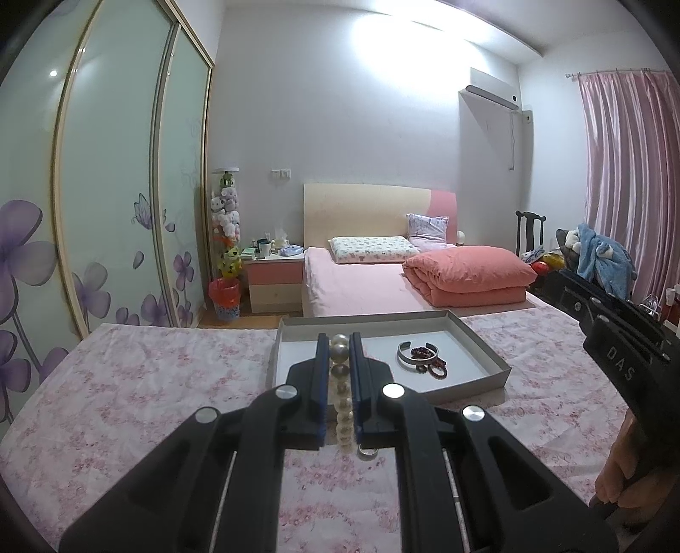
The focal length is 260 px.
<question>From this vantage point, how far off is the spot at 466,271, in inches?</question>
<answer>47.5 inches</answer>
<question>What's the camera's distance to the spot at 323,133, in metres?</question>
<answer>1.993 metres</answer>
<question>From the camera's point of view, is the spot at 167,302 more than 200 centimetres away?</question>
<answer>No</answer>
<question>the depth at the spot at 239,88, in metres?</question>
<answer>1.727 metres</answer>
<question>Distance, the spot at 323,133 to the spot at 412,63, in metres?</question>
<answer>1.227 metres</answer>
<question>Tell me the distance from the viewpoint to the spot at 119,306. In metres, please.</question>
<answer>0.870 metres</answer>
